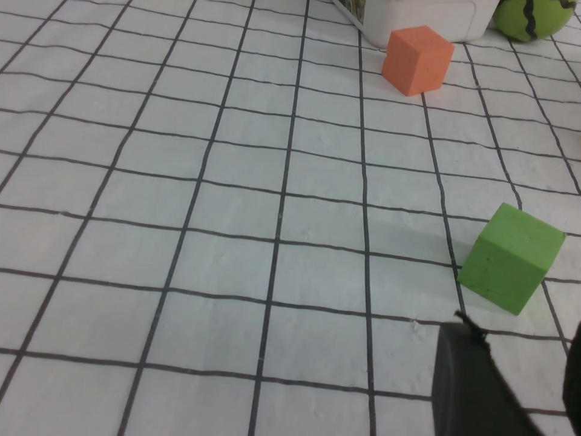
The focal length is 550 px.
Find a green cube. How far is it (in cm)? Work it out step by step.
Position in the image: (511, 257)
Edge pixels: (487, 299), (534, 217)
Size in the image = √((534 − 487)² + (299 − 217)²) = 95 px
Actual size ≈ 4.9 cm
Depth = focal length × actual size ÷ size in the image = 550 × 4.9 ÷ 95 = 28.4 cm
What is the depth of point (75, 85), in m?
0.378
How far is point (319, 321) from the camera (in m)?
0.264
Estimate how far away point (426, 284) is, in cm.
29.2
